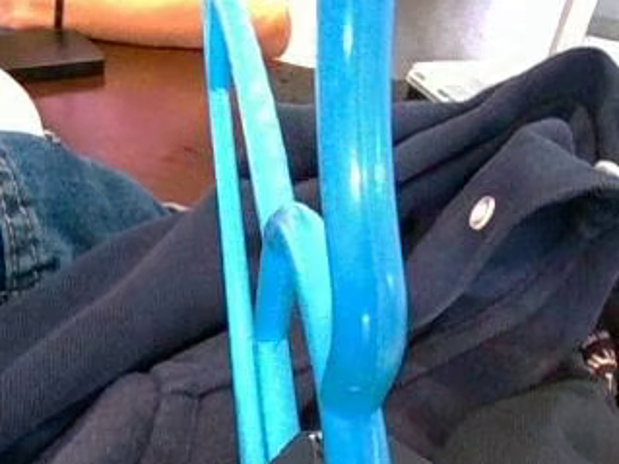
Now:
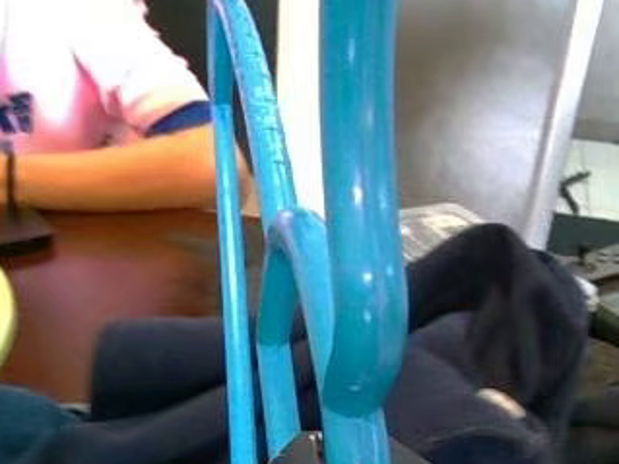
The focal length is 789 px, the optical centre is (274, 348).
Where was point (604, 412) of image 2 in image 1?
out of view
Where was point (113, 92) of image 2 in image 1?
out of view
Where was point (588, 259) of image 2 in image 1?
out of view
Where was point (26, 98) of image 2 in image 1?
out of view
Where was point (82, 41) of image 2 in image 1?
out of view
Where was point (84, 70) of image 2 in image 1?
out of view
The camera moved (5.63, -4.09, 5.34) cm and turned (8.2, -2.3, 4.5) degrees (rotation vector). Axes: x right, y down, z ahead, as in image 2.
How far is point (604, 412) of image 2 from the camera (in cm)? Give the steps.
In image 1: out of view, so can't triangulate
Depth ≈ 26.7 cm
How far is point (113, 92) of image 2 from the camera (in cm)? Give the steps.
In image 1: out of view, so can't triangulate
Depth ≈ 77.6 cm
